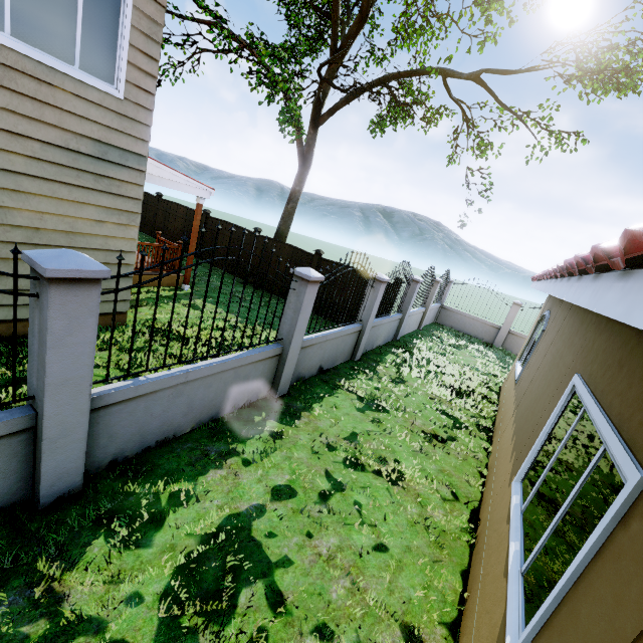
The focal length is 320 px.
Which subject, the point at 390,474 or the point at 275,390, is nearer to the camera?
the point at 390,474

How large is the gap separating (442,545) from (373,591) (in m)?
1.28

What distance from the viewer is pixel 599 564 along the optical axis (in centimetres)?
151

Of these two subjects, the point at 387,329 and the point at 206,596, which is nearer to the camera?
the point at 206,596

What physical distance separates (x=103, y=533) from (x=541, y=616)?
3402mm

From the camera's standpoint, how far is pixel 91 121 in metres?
4.97

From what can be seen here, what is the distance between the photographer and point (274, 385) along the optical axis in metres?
5.82

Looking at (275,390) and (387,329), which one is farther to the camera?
(387,329)

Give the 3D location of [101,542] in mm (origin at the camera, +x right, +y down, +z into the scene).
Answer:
(-1955, 1964, 2863)

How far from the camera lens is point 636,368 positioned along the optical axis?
2.06m

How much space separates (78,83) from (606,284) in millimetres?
6667

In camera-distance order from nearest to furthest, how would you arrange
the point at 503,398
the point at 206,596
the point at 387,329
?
the point at 206,596, the point at 503,398, the point at 387,329

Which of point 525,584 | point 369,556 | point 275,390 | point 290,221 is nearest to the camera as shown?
point 525,584

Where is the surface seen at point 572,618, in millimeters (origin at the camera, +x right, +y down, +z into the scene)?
(1186, 1405, 1521)

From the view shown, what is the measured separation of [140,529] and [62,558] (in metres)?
0.57

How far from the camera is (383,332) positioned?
33.5 ft

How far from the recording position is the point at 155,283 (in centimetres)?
961

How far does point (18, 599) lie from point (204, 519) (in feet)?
4.59

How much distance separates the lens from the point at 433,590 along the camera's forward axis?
333 centimetres

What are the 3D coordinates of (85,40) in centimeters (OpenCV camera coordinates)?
(-337, -402, 460)

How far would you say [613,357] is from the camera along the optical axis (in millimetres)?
2512

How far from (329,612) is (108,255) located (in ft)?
20.7

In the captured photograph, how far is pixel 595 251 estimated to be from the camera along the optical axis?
148cm
